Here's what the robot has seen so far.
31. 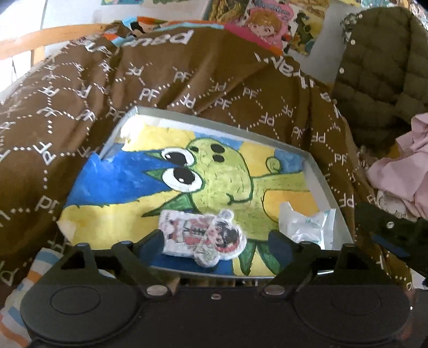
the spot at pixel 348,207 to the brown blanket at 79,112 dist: 46.8 centimeters.
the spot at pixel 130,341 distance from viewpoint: 3.6 centimeters.
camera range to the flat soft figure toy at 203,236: 20.8 centimeters.
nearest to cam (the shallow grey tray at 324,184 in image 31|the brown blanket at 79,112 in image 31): The brown blanket.
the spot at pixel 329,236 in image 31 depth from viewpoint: 23.6 centimeters.
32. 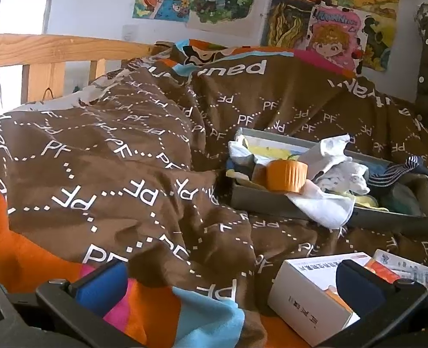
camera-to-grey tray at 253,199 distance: 42.4 centimeters.
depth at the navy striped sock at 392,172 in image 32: 43.0 centimeters.
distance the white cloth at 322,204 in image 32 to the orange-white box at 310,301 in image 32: 19.6 centimeters.
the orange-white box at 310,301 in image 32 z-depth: 21.9 centimeters.
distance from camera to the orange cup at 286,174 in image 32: 39.9 centimeters.
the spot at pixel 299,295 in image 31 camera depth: 5.4 centimeters.
